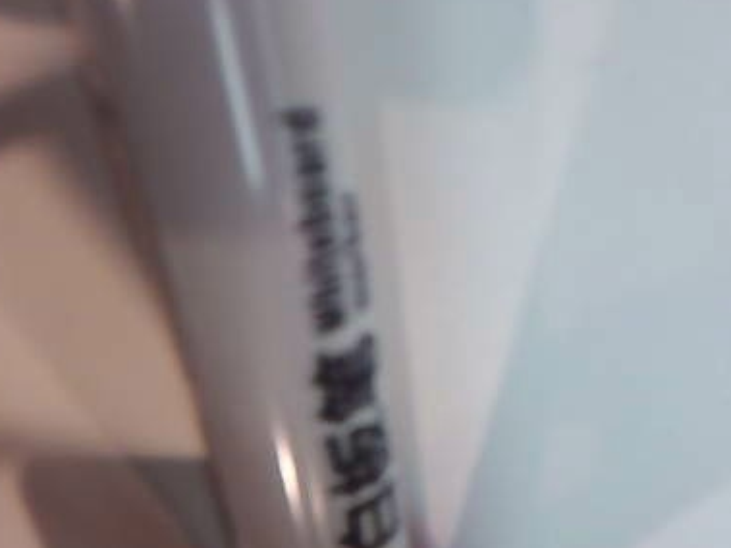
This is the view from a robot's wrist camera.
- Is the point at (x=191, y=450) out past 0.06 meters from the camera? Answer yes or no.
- Yes.
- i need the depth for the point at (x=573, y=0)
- I'd say 6.3 centimeters.
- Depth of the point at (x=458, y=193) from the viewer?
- About 7.2 centimeters from the camera.
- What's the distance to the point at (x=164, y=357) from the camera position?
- 8.3 centimeters or so.
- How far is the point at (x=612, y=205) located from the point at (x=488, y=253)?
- Just about 1.1 centimeters.
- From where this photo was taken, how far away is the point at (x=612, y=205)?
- 7.0 centimeters.
